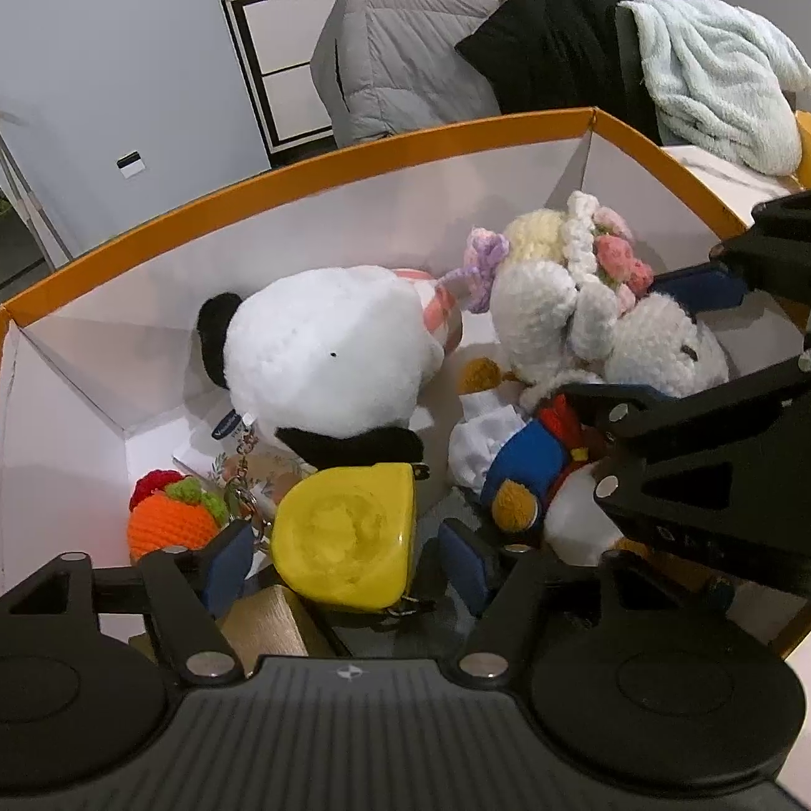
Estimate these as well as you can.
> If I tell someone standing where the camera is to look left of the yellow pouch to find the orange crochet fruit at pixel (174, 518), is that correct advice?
yes
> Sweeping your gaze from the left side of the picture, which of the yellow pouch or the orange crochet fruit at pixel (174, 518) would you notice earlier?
the orange crochet fruit
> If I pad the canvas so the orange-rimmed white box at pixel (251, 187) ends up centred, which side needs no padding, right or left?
right
